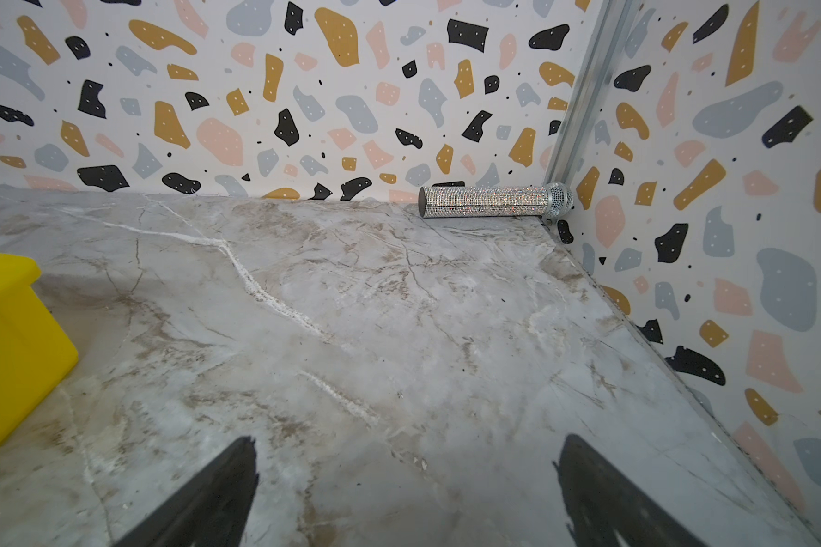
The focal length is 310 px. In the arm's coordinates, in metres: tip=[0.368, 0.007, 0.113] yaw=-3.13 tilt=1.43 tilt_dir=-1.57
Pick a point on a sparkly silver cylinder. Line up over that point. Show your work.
Sparkly silver cylinder: at (441, 201)
Where the gripper would land: below the image
Offset right in the image ≈ 0.053 m
Offset up in the image ≈ 0.334 m
Image right, in the arm's axes = (cos(yaw), sin(yaw)) = (cos(-3.13), sin(-3.13)) = (-1.000, -0.012)
Image up, in the arm's axes = (-sin(yaw), cos(yaw)) = (0.012, -1.000)
Move = offset right · image right + offset up · image up = 0.053 · (-1.000, -0.012) + 0.334 · (0.012, -1.000) = (-0.049, -0.335) m
Target = tip + move = (0.368, 0.007) + (-0.049, -0.335) = (0.319, -0.328) m
Distance to move = √((-0.049)² + (-0.335)²) = 0.339 m
Lined up already (within 0.02 m)? 0.339 ≥ 0.02, so no
